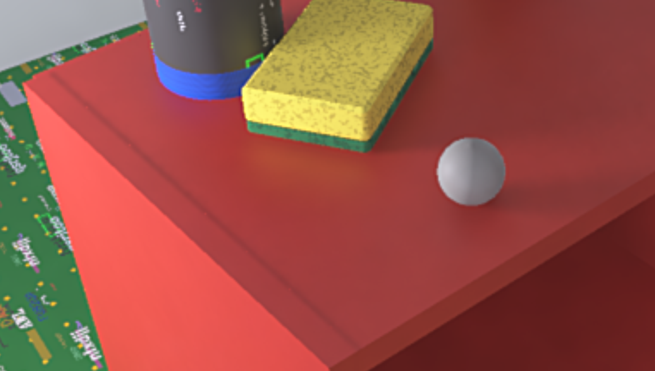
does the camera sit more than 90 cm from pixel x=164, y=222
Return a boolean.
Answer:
False
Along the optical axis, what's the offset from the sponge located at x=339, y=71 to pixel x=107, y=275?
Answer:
9.2 cm.
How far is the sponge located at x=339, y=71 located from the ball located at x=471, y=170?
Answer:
9.8 cm.
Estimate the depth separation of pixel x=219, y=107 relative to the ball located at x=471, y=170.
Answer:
9.5 cm.
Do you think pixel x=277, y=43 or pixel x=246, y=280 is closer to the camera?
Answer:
Pixel x=246, y=280.
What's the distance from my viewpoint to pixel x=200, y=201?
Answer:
54.6 cm.
